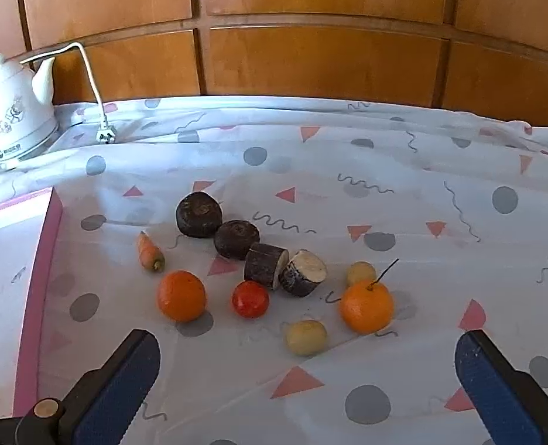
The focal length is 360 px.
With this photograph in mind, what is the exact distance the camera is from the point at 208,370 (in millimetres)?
240

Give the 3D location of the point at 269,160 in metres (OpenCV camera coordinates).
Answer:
(-0.007, -0.079, 0.453)

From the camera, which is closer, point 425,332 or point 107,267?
point 425,332

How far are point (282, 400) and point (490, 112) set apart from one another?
559 millimetres

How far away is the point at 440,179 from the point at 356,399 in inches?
10.63

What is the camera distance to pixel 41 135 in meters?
0.528

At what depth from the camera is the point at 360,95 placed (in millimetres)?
542

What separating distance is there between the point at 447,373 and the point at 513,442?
19.0cm

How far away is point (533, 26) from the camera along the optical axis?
40.1 centimetres

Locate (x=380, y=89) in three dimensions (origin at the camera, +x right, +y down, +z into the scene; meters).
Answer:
(0.168, -0.213, 0.530)

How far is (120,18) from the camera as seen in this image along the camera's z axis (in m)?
0.498

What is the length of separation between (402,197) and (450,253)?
0.321 ft

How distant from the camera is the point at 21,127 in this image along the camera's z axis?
485 mm

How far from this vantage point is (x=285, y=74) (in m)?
0.539

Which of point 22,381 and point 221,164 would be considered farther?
point 221,164

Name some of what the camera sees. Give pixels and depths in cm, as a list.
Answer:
- clothed table (432, 180): 38.4 cm
- small yellowish fruit (360, 273): 28.7 cm
- cut dark cylinder (265, 264): 28.4 cm
- red tomato (250, 300): 26.8 cm
- small carrot (151, 253): 31.1 cm

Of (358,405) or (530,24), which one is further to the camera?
(530,24)

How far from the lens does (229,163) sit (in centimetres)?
45.6
